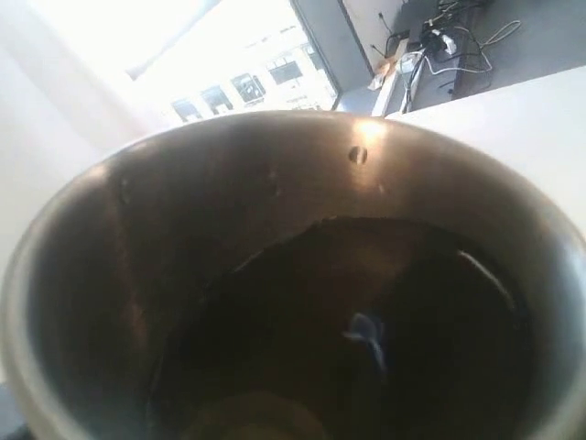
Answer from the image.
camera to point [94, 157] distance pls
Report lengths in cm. I'd estimate 55.4 centimeters.
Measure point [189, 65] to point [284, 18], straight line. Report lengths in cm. Best guess: 66.1 centimeters.
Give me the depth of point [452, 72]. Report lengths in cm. Its depth is about 194.5 centimeters.
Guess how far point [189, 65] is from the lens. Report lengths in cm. About 267.1 centimeters from the camera.
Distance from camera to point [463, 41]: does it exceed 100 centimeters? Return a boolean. True
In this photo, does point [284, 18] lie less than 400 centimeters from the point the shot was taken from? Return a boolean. True
